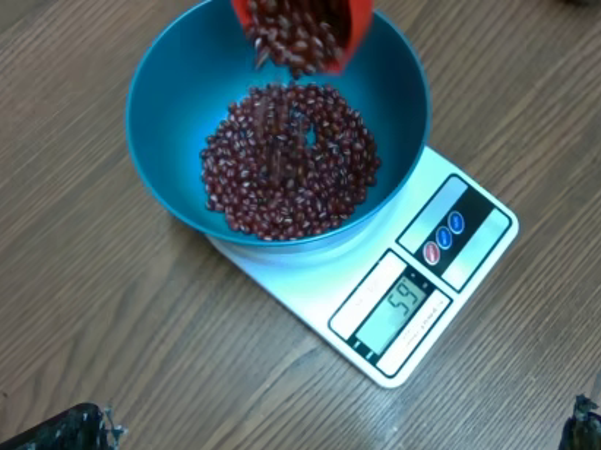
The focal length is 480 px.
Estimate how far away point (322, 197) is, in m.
0.305
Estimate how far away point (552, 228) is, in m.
0.346
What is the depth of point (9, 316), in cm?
33.0
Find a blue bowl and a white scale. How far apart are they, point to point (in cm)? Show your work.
Blue bowl: at (198, 75), depth ≈ 30.2 cm
White scale: at (376, 284), depth ≈ 31.3 cm
Offset in the image plane ≈ 17.6 cm
Depth offset = 31.3 − 30.2 = 1.1 cm
Straight-line distance = √(offset in the image plane² + depth offset²) = √(17.6² + 1.1²) = 17.6 cm
